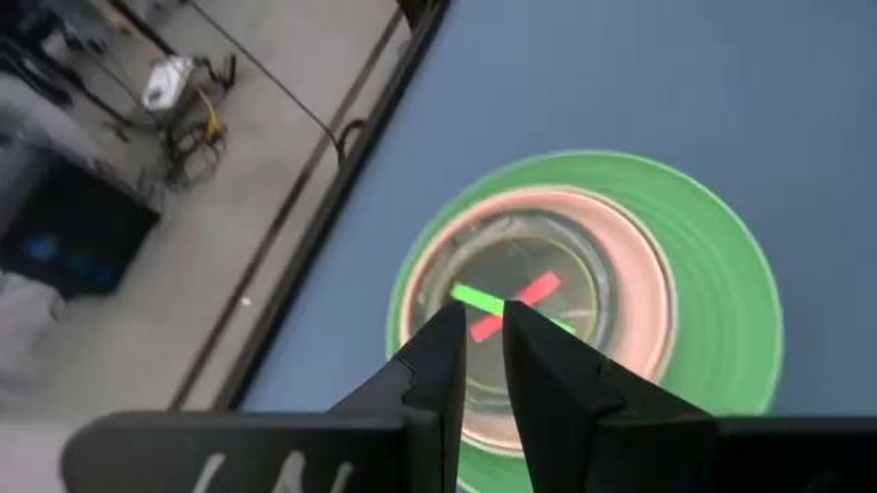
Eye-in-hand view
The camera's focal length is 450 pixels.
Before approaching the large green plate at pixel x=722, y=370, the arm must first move 6.0 inches right and 3.8 inches down.
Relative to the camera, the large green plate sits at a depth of 10.1 inches.
